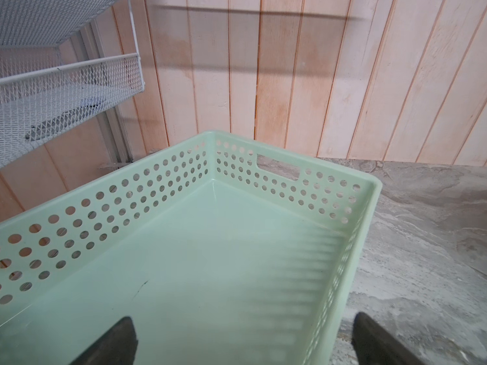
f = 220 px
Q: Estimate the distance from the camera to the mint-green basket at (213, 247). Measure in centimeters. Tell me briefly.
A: 26.9 cm from the camera.
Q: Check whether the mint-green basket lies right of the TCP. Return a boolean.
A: false
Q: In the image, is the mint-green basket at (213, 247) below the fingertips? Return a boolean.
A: False.
